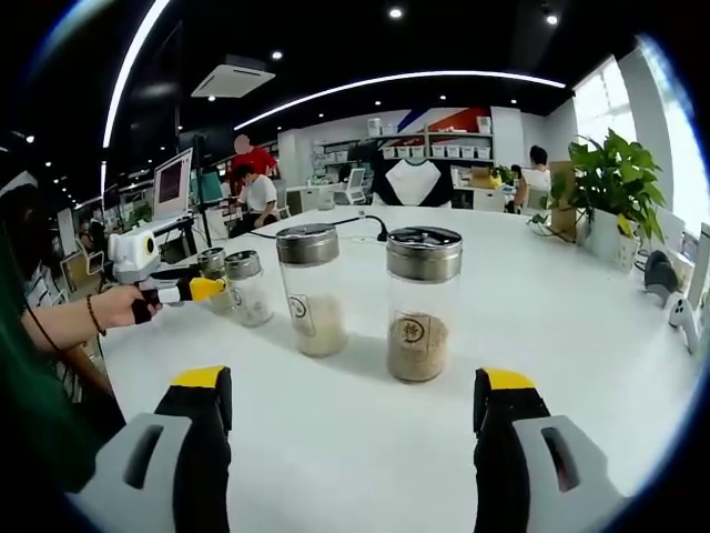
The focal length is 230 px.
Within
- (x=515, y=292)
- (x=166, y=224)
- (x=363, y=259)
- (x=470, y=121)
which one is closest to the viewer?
(x=515, y=292)

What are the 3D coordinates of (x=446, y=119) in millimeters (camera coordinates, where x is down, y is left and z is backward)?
(-3193, -2039, -4071)

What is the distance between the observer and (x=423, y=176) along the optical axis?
47.32 inches

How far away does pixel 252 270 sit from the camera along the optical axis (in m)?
0.249

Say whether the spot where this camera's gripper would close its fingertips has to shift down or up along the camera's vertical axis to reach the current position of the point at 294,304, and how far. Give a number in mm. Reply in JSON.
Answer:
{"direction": "up", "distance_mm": 21}

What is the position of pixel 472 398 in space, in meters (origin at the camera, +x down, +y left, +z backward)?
(0.108, -0.097, -0.151)

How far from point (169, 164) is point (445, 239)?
3.354 ft

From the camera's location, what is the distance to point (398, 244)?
143 mm

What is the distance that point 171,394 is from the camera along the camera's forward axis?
6.4 centimetres

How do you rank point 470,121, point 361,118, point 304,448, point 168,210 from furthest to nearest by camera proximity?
point 361,118, point 470,121, point 168,210, point 304,448

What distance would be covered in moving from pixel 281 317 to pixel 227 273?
0.089 m

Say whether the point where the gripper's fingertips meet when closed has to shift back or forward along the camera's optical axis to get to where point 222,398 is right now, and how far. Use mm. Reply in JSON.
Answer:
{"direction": "back", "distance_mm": 50}

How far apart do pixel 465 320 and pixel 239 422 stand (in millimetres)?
258

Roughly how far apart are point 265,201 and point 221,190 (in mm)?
591

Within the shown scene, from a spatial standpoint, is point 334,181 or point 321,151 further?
point 321,151

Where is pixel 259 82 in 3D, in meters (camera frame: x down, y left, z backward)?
(-2.575, 1.315, -2.338)

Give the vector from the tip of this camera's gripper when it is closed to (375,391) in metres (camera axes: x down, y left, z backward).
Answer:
(0.049, -0.008, -0.047)

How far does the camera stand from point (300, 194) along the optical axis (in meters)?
3.478

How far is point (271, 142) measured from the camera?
5488 millimetres

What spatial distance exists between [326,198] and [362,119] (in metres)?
2.842

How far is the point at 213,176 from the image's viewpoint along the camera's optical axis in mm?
1567

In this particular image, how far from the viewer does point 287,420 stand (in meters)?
0.149

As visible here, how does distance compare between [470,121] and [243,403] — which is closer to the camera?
[243,403]

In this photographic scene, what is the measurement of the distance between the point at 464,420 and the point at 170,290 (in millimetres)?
349

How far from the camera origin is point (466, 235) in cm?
57.5

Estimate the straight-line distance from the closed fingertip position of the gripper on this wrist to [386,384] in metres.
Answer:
0.072

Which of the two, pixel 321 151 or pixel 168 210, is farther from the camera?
pixel 321 151
